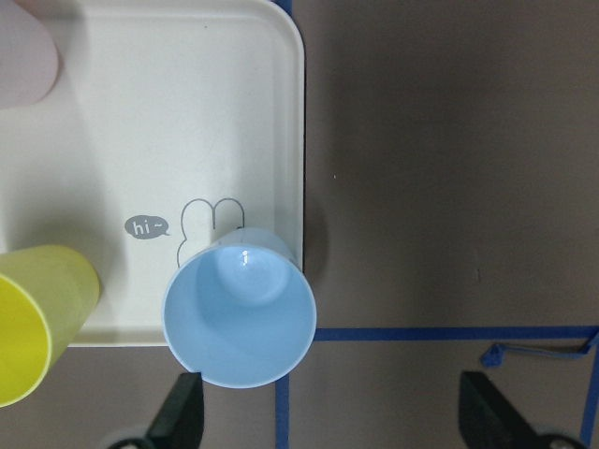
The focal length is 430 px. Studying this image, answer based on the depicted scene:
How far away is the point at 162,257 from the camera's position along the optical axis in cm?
29.5

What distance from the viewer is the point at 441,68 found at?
0.911 feet

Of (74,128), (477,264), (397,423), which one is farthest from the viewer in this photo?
(397,423)

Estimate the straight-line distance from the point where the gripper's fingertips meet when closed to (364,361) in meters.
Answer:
0.167

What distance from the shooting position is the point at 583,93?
11.20 inches

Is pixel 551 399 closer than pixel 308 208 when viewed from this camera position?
No

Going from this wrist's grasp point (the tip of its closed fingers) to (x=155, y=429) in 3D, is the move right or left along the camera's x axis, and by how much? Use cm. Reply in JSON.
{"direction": "left", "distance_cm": 5.0}

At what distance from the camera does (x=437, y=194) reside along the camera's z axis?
0.295 m

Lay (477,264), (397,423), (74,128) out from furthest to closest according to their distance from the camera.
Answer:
(397,423) > (477,264) > (74,128)

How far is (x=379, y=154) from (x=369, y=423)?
0.201 meters

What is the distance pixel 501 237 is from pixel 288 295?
0.154 m

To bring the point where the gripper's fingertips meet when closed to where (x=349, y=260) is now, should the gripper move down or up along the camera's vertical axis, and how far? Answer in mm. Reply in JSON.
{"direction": "up", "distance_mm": 34}

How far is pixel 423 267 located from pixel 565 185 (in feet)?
0.366

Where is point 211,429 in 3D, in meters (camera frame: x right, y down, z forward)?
(-0.067, 0.152, 0.325)

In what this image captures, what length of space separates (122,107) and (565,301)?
335 millimetres

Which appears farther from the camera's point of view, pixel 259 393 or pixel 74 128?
pixel 259 393

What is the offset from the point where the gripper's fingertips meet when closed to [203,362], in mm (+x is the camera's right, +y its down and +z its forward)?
(-65, 15, 72)

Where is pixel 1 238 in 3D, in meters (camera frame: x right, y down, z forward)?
(-0.199, 0.008, 0.286)

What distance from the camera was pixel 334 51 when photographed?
0.895 feet

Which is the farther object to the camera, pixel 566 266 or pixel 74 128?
pixel 566 266

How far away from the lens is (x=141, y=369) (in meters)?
0.312

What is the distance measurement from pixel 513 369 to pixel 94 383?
309 millimetres

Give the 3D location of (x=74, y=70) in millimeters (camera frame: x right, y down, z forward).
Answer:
(-140, -96, 267)

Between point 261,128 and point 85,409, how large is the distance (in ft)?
0.786

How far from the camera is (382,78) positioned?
277mm

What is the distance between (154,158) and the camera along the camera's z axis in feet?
0.918

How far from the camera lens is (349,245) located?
0.983 feet
